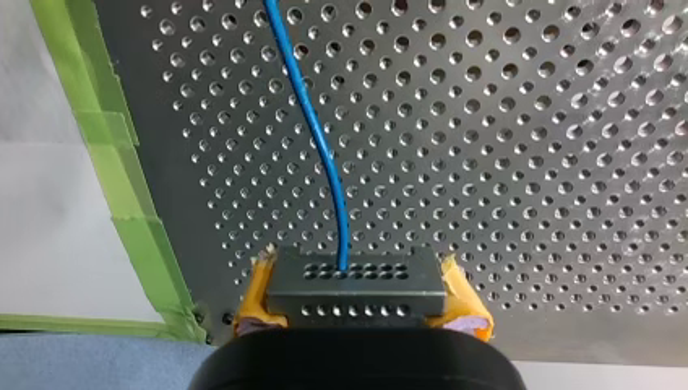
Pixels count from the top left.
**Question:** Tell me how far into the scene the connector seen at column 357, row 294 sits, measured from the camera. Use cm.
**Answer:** around 11.1 centimeters

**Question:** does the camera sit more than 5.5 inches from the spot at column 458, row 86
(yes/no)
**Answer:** yes

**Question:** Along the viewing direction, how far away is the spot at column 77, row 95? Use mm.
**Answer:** around 334 millimeters

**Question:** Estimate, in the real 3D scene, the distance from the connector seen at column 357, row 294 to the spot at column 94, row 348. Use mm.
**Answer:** around 505 millimeters

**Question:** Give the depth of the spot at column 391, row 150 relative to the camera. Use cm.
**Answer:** around 32.7 centimeters

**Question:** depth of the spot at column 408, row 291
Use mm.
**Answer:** around 111 millimeters

